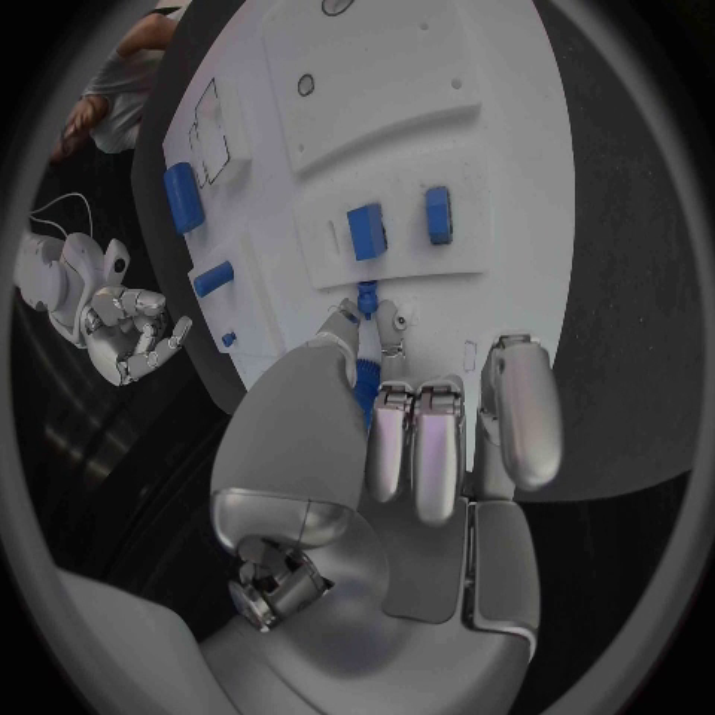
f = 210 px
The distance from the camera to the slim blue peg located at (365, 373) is 6 in.
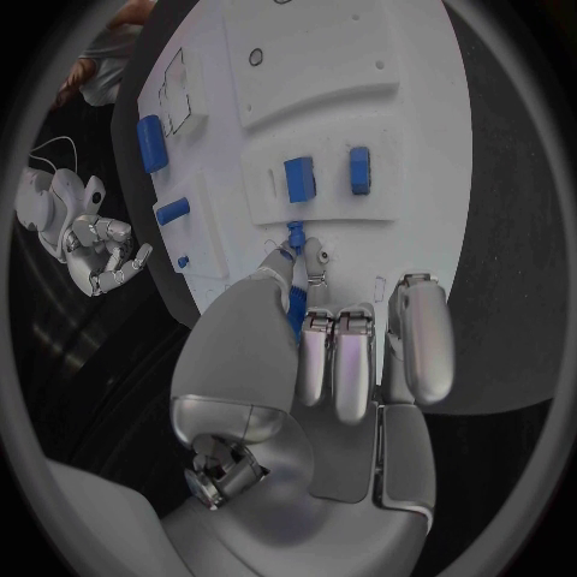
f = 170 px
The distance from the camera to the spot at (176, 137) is 5 in.
